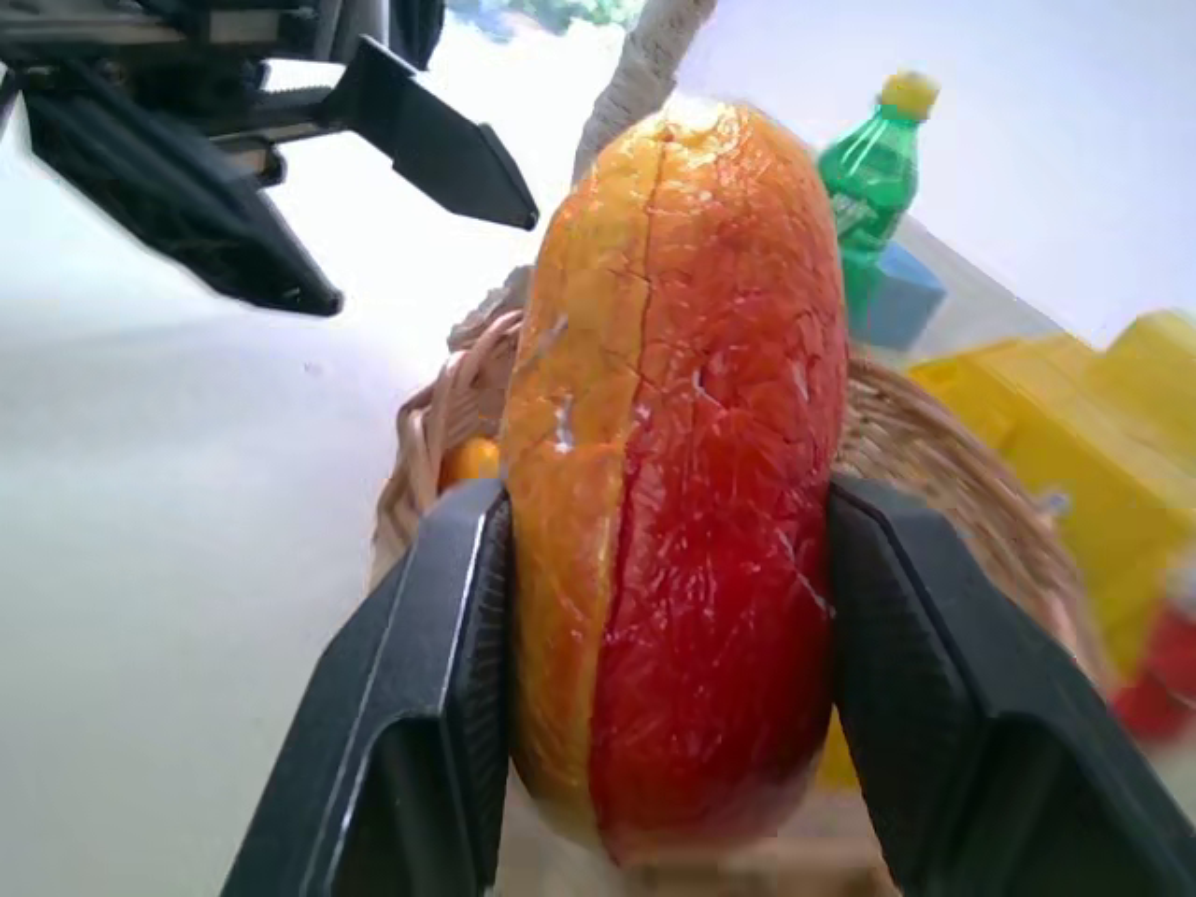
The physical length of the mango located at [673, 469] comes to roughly 90 millimeters.
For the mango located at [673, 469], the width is 36 millimeters.
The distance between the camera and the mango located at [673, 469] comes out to 74 millimeters.
